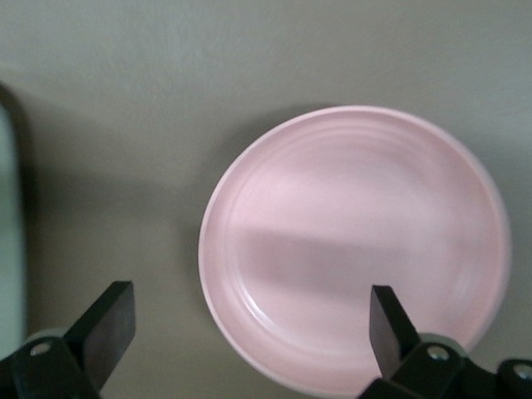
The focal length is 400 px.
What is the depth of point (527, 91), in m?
0.265
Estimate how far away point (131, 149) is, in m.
0.275
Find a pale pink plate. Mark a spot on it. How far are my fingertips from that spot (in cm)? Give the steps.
Where the fingertips would meet: pixel (252, 306), depth ≈ 16.4 cm
Pale pink plate: pixel (357, 244), depth ≈ 28.2 cm
Forward = object depth - fingertip depth = 28.2 - 16.4 = 11.8 cm
Right of the fingertips ≈ 6.7 cm
Down from the fingertips ≈ 0.1 cm
Total distance = sqrt(forward^2 + right^2 + down^2) = sqrt(11.8^2 + 6.7^2 + 0.1^2) = 13.6 cm
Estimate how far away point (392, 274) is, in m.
0.285
